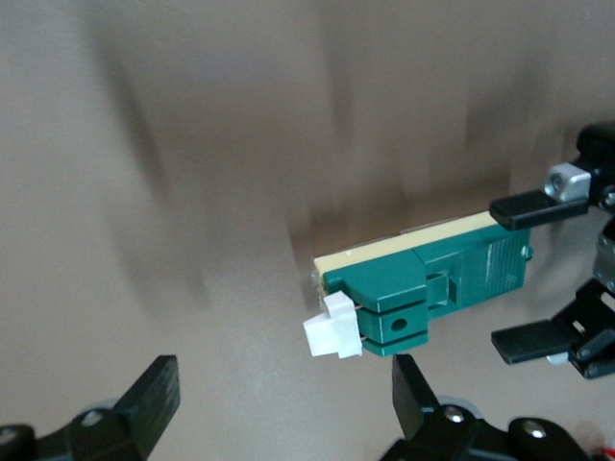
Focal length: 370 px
Question: How far is the point at (x=176, y=315) from me, looking through this camera?
Answer: 21.1 centimeters from the camera.

Question: Of the two, the point at (x=280, y=437) and the point at (x=245, y=145), which one is farther back?
Answer: Looks like the point at (x=280, y=437).

Question: Say the depth of the point at (x=28, y=310).
Answer: It's roughly 19.0 centimeters from the lens.

Question: From the viewpoint of this shot, is the point at (x=430, y=103) under 10 centimeters away? True or false?
Answer: False.

